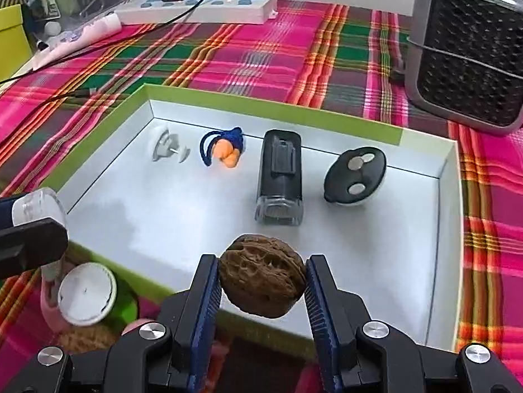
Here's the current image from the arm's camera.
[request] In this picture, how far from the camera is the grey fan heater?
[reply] 19.8 cm
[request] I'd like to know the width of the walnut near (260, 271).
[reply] 2.8 cm
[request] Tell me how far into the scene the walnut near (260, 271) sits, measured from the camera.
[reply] 10.5 cm
